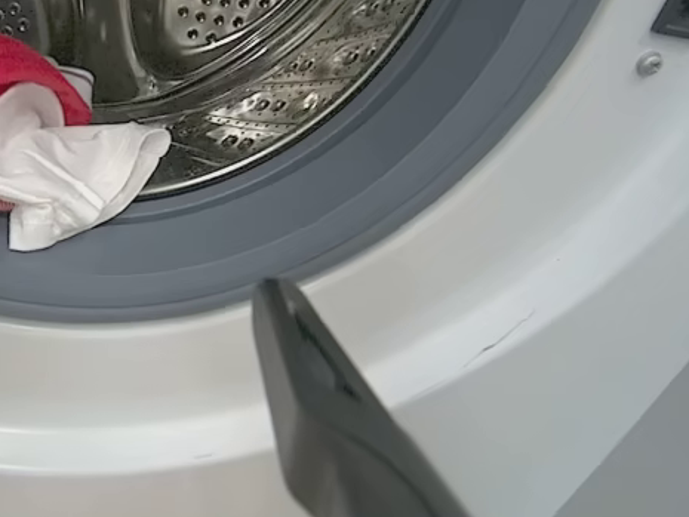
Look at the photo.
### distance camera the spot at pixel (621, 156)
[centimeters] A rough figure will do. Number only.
30

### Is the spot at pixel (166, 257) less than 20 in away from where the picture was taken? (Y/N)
Y

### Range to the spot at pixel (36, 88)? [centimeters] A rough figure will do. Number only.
31

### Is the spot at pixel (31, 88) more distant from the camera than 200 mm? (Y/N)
Y

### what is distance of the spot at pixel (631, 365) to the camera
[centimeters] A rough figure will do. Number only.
37

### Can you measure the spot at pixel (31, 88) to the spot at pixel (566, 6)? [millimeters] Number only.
218

